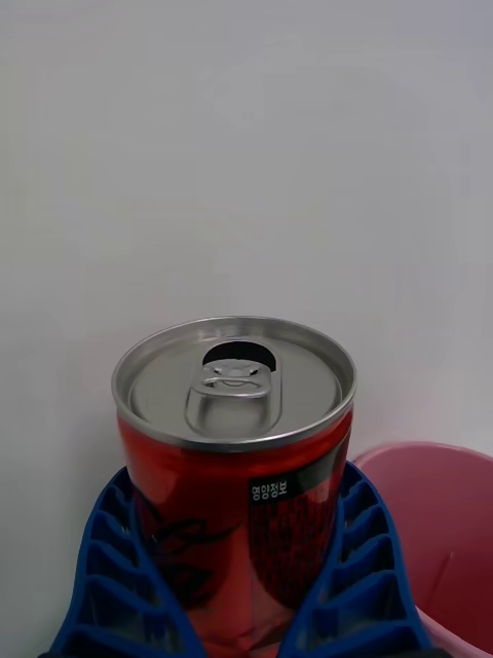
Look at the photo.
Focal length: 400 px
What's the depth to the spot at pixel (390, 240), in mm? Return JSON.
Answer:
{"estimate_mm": 228}
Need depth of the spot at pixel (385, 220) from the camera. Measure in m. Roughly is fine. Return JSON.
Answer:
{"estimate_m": 0.22}
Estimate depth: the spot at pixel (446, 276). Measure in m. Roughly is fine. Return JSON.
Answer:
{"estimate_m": 0.26}
